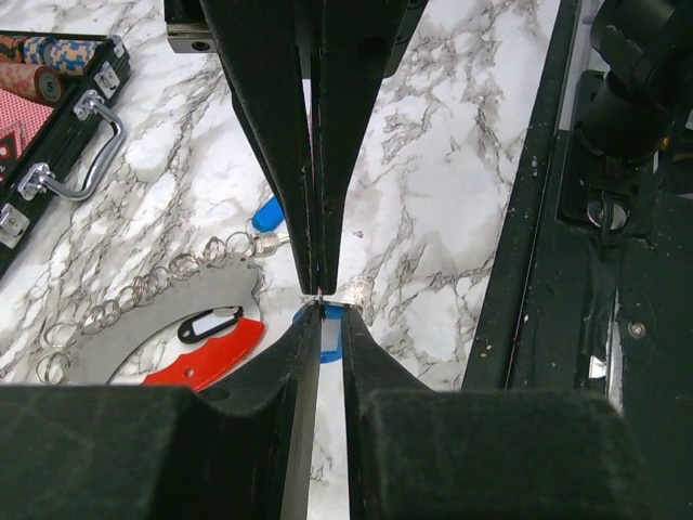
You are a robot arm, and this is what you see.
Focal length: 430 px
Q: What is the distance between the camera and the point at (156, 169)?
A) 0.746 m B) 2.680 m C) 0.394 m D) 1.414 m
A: C
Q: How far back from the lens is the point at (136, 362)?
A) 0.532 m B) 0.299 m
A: B
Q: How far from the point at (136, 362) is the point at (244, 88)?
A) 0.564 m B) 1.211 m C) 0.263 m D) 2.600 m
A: C
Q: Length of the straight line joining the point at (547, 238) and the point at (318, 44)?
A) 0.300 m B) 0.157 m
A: A
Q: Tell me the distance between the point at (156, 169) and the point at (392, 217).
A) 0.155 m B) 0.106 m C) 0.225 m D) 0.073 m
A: C
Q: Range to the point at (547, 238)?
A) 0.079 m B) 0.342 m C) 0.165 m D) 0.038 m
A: B
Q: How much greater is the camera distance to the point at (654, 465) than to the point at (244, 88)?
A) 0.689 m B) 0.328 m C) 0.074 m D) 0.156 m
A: D
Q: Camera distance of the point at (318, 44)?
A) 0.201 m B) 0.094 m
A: B
